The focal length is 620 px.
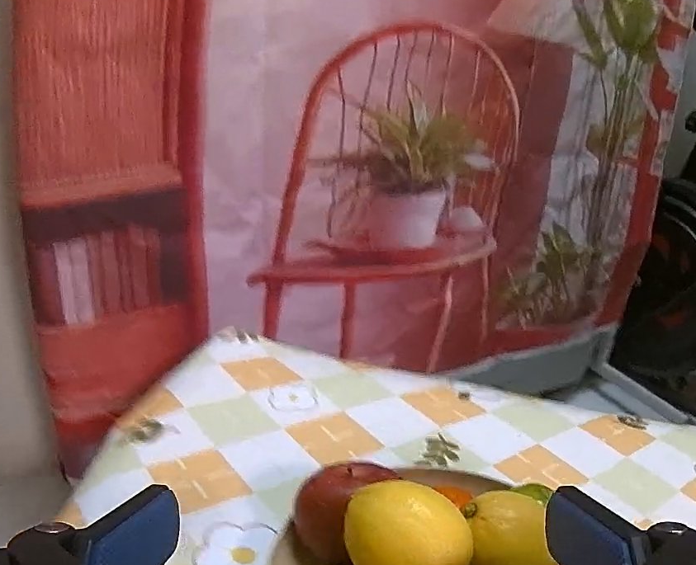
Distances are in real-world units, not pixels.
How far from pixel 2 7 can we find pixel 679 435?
3.278ft

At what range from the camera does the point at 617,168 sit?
1166 millimetres

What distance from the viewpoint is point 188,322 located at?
76.8 centimetres

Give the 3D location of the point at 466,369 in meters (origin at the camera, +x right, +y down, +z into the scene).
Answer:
(0.222, 0.163, 1.141)

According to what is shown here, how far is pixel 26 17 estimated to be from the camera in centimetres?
53.4

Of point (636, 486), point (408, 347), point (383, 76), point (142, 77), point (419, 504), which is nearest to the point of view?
point (419, 504)

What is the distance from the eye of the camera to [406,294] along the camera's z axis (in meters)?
0.976

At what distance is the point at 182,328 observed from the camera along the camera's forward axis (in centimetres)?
76.6

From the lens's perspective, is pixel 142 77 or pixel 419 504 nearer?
pixel 419 504

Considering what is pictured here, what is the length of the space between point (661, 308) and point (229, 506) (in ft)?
4.327

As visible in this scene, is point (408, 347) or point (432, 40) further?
point (408, 347)

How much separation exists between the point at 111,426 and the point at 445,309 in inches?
22.60

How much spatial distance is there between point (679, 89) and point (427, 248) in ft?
2.477

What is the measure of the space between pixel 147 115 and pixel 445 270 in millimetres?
550

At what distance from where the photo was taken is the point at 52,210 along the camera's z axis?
2.042ft

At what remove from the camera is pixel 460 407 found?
0.512 meters

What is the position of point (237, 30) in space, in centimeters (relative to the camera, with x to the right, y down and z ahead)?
(-12.7, -29.3, 66.3)

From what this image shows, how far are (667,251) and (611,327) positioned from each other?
23.4 centimetres

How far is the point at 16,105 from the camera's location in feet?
1.875

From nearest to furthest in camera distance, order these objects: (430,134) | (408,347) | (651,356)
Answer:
(430,134), (408,347), (651,356)

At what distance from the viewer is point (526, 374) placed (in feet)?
4.156

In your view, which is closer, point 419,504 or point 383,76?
point 419,504

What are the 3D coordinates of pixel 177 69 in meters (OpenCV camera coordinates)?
(-0.188, -0.239, 0.642)
